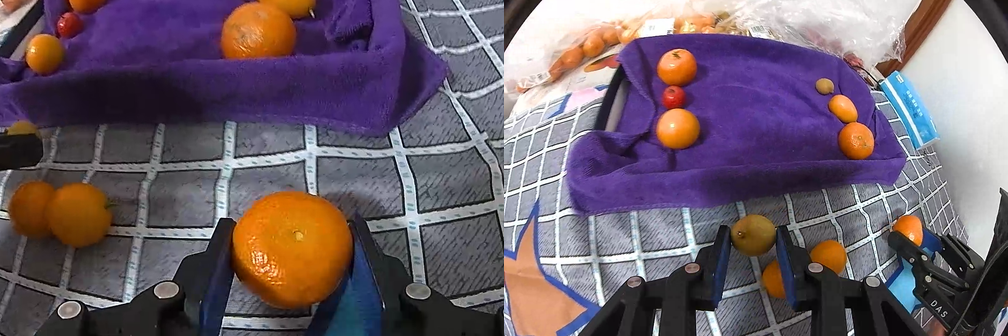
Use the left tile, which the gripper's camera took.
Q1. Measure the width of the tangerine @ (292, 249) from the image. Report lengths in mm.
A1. 39 millimetres

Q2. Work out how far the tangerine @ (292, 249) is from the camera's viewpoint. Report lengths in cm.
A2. 9.7 centimetres

